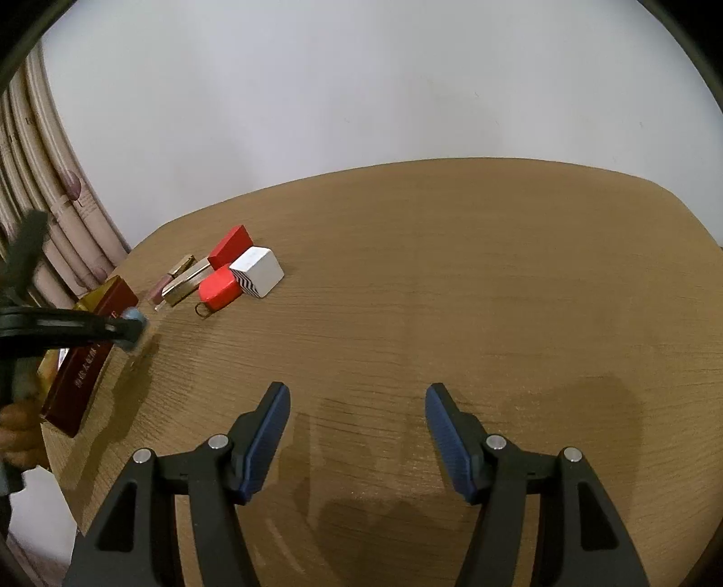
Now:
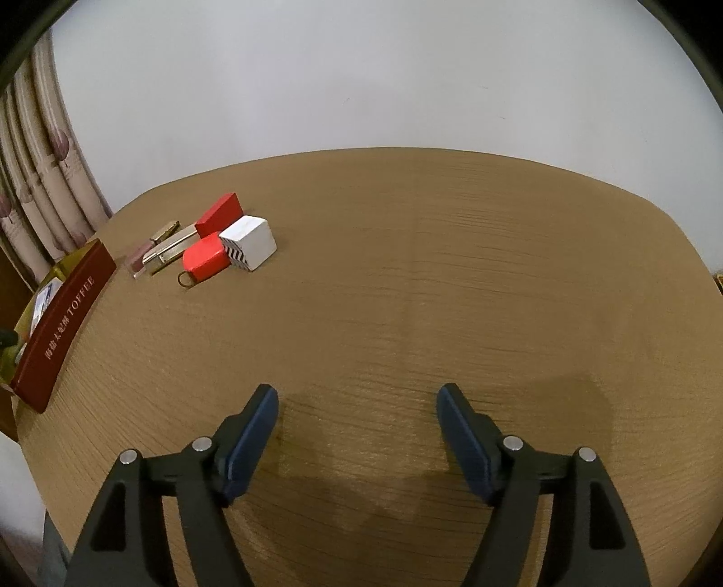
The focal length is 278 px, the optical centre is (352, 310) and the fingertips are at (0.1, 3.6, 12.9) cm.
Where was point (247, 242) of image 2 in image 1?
[255, 272]
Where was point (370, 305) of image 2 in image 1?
[373, 321]
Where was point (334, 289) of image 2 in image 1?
[340, 308]
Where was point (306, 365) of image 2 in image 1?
[316, 378]
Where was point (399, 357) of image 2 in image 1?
[402, 369]
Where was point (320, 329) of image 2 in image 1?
[328, 346]
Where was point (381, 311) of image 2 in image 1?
[384, 326]
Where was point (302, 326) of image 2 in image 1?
[312, 343]
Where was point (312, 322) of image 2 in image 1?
[320, 340]
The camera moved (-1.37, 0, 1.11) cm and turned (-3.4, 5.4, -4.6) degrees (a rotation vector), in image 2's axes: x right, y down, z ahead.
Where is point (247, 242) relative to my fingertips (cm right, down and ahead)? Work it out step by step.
Match in image 1: (255, 272)
Lens distortion: too large to triangulate
Estimated depth ≈ 19.2 cm
Right of the camera ≈ -7.8 cm
Down from the camera ≈ -5.0 cm
From the fingertips = (right, down, depth) − fingertips = (-7.8, -5.0, 19.2) − (0.1, 3.6, 12.9) = (-7.9, -8.6, 6.3) cm
Between the fingers? no
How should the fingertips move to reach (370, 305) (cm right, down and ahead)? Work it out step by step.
Match in image 1: (373, 321)
Lens distortion: small
Corrected for the turn = (373, 321) rotated by (3.4, -5.4, 4.6) degrees = (346, 305)
Parallax in x = 346 − 370 = -24 px
Pixels from centre = 346 − 352 = -6 px
Depth = (focal length × move right − pixels from centre × move ahead) / parallax = (278 × (-1.37) − (-6) × 1.11) / (-24) = (-380.86 − (-6.66)) / (-24) = -374.2 / (-24) = 15.6 cm
Right of the camera = (x − centre x) × depth / focal length = (370 − 352) × 15.6 / 278 = 1.0 cm
Down from the camera = (y − centre y) × depth / focal length = (305 − 310) × 15.6 / 278 = -0.3 cm
From the fingertips = (right, down, depth) − fingertips = (1.0, -0.3, 15.6) − (0.1, 3.6, 12.9) = (0.9, -3.9, 2.7) cm
Between the fingers? no
